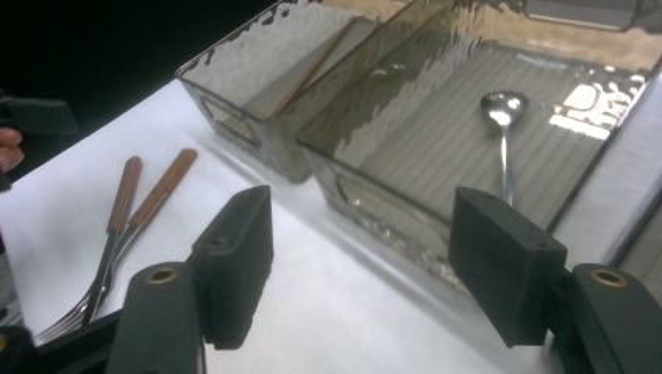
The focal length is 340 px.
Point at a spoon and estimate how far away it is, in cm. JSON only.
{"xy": [501, 103], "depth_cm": 29.2}
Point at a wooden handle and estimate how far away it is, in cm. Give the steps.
Location: (180, 165)
Edges: (136, 224), (192, 149)
Apparent size = sqrt((192 - 136)^2 + (224 - 149)^2) = 94 px
Physical size: about 9.4 cm
Distance = focal length * physical size / apparent size = 340 * 9.4 / 94 = 34.0 cm
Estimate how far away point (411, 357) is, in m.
0.199
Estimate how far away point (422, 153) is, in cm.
29.0
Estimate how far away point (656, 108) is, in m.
0.261
